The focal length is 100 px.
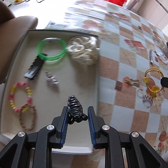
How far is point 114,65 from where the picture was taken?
0.265m

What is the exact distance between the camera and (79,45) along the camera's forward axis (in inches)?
9.07

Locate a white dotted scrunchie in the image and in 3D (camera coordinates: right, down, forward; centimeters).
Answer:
[83,51], at (-0.1, -7.5, 21.2)

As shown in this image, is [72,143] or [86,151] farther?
[72,143]

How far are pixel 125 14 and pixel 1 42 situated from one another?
694 millimetres

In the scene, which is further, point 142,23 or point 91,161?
point 142,23

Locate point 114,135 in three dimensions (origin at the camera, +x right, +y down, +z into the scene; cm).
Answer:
(2.4, 4.0, 6.6)

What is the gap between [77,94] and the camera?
220mm

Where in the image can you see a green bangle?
(51, 50)

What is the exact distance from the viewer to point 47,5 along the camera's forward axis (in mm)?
1137

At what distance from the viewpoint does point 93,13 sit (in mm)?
331

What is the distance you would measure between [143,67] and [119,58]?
102 mm

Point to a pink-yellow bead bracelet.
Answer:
(20, 97)

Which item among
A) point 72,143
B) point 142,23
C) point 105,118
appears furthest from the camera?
point 142,23

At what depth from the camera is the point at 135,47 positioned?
0.306 m

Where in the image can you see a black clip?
[33,69]

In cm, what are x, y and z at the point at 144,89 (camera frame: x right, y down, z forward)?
(19.2, 1.7, 26.0)

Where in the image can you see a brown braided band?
[27,118]

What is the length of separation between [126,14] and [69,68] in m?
0.441

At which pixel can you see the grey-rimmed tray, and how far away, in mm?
(96, 77), 218 mm

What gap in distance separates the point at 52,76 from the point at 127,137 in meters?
0.198

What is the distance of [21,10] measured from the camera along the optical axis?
3.446ft

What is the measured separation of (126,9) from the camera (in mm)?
389
